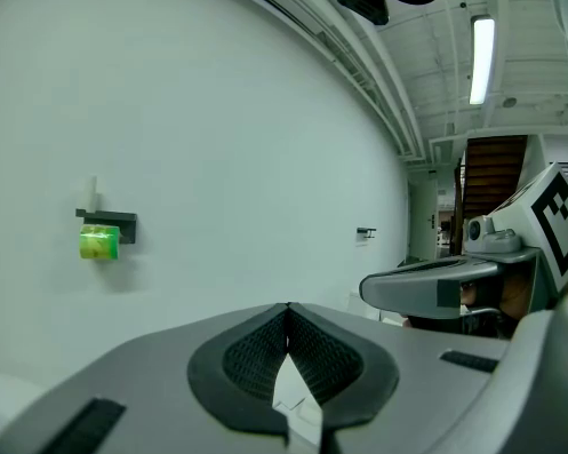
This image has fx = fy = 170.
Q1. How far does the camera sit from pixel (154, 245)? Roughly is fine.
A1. 0.51 m

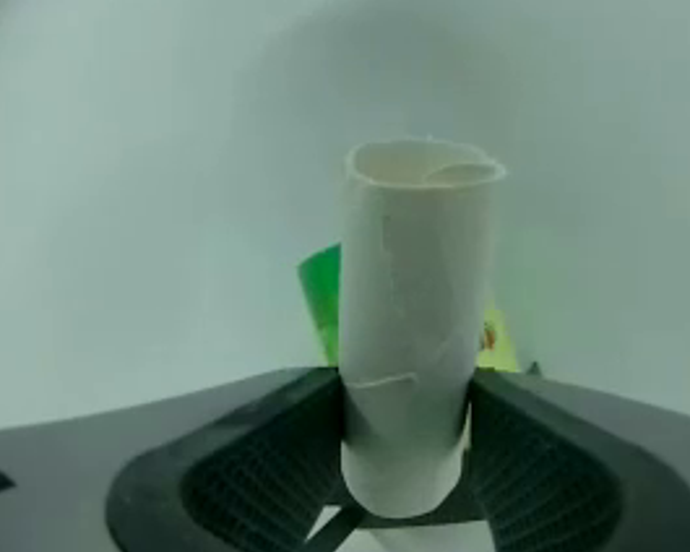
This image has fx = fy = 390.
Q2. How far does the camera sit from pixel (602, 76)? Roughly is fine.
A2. 0.18 m

